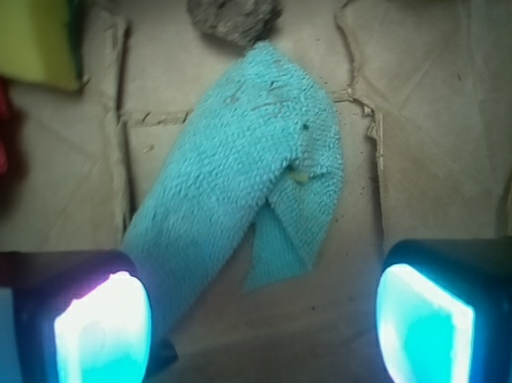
**How far does the blue cloth at (254,158) extend at its longest? Reply in plain English.**
3.9 inches.

**Not the length, the width: how wide is the blue cloth at (254,158)? Reply in plain English.**
My estimate is 2.6 inches.

**How far does the camera sit from the blue cloth at (254,158)? Reply in plain English.**
Around 4.1 inches.

